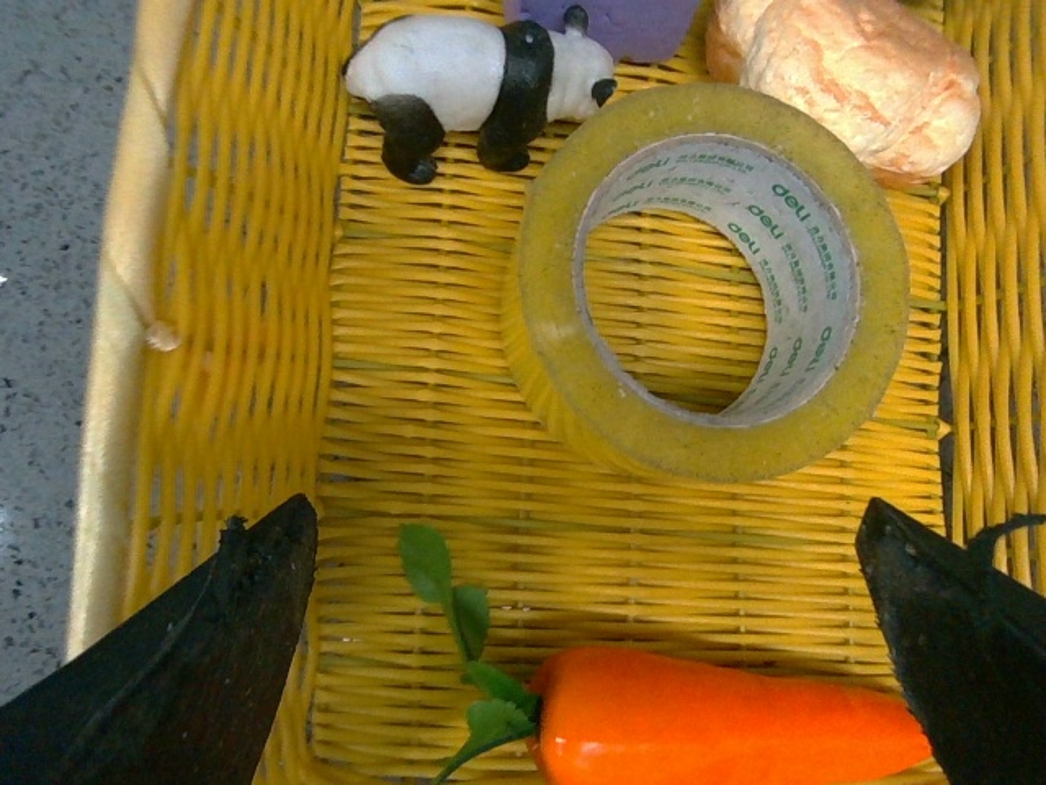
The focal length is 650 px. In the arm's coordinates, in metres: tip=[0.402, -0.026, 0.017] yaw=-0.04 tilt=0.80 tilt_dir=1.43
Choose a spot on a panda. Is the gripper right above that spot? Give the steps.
Panda: pixel (433, 74)
Spot straight below the gripper: (512, 551)
Offset right in the picture: about -0.031 m
Offset up in the picture: about 0.125 m
Picture right, in the arm's axes = (cos(yaw), sin(yaw)) = (cos(-0.04), sin(-0.04)) = (0.999, -0.040)
Picture up, in the arm's axes = (-sin(yaw), cos(yaw)) = (0.040, 0.999)
Move = offset right * picture right + offset up * picture up = -0.031 * (0.999, -0.040) + 0.125 * (0.040, 0.999) = (-0.026, 0.126) m
Target = tip + move = (0.402, -0.026) + (-0.026, 0.126) = (0.376, 0.100) m
Length of the move = sqrt((-0.026)^2 + 0.126^2) = 0.129 m
Lined up (within 0.02 m)? 0.129 >= 0.02, so no
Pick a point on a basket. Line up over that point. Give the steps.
Basket: pixel (299, 336)
Spot straight below the gripper: (512, 551)
Offset right in the picture: about -0.066 m
Offset up in the picture: about 0.059 m
Picture right, in the arm's axes = (cos(yaw), sin(yaw)) = (cos(-0.04), sin(-0.04)) = (0.999, -0.040)
Picture up, in the arm's axes = (-sin(yaw), cos(yaw)) = (0.040, 0.999)
Move = offset right * picture right + offset up * picture up = -0.066 * (0.999, -0.040) + 0.059 * (0.040, 0.999) = (-0.064, 0.062) m
Target = tip + move = (0.402, -0.026) + (-0.064, 0.062) = (0.338, 0.036) m
Length of the move = sqrt((-0.064)^2 + 0.062^2) = 0.089 m
Lined up already (within 0.02 m)? 0.089 >= 0.02, so no
